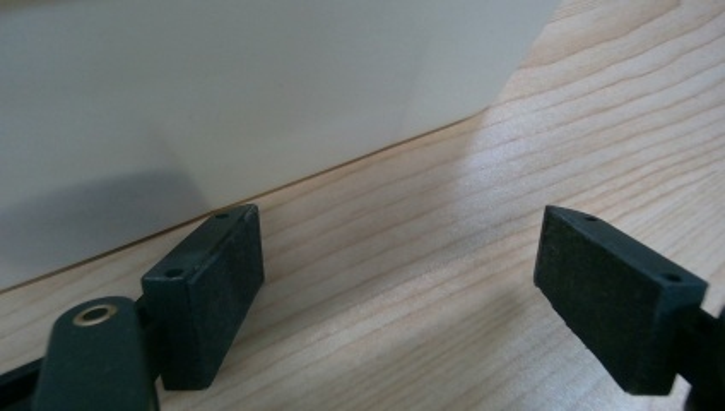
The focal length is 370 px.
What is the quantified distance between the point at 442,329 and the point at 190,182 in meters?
0.07

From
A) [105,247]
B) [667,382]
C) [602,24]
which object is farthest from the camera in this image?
[602,24]

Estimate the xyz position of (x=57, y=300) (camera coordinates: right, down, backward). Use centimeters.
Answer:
(-8.0, 2.5, -9.6)

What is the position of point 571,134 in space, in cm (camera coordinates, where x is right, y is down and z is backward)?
(7.7, -2.6, -13.5)

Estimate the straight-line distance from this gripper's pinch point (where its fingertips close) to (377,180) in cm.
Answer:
1.8

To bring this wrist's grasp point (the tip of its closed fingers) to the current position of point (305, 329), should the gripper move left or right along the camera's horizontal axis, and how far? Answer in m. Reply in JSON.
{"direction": "left", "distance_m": 0.025}

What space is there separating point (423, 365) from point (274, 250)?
51 mm

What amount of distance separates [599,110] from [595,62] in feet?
0.09

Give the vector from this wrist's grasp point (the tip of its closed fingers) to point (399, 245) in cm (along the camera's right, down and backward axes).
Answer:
(0.1, 0.4, 0.3)

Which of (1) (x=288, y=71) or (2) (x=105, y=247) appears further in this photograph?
(2) (x=105, y=247)

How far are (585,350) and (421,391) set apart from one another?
0.158ft

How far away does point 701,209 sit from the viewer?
4.95 inches

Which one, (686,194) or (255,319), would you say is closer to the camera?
(255,319)

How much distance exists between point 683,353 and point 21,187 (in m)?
0.12

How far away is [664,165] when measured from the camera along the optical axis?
13.3 centimetres

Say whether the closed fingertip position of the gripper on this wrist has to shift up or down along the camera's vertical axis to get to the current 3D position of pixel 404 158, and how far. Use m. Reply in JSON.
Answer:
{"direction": "up", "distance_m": 0.023}

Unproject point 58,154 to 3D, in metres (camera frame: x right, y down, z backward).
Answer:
(-0.051, -0.009, -0.062)

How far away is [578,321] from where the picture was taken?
7.8 centimetres

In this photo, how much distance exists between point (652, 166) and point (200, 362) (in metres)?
0.15

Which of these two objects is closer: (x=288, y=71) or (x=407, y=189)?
(x=288, y=71)

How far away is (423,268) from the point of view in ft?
0.36

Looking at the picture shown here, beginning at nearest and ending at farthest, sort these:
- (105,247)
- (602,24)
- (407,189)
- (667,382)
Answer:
1. (667,382)
2. (105,247)
3. (407,189)
4. (602,24)

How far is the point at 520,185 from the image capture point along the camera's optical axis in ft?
0.41

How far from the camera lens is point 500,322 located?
4.08 inches

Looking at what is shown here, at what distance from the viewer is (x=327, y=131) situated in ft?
0.31

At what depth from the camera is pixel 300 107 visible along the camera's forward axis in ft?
0.26

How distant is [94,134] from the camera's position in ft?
0.20
